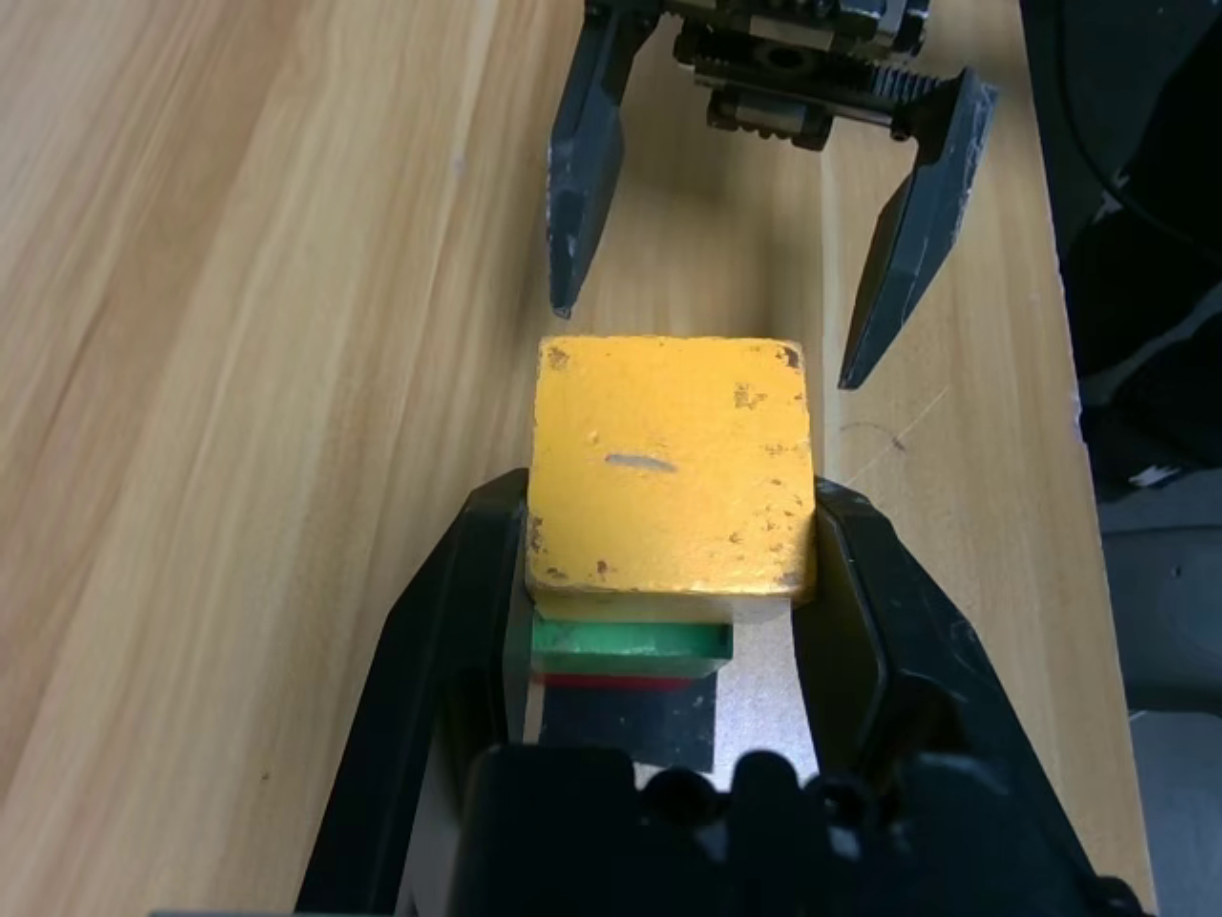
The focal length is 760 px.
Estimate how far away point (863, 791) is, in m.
0.063
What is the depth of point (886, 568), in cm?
9.2
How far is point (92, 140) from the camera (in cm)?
28.5
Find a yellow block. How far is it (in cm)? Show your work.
Pixel: (673, 472)
Edge pixels: (531, 479), (812, 479)
Size in pixels = 812 - 531 = 281 px
Actual size ≈ 4.1 cm
Depth = focal length · actual size / size in pixels = 760 · 4.1 / 281 = 11.1 cm
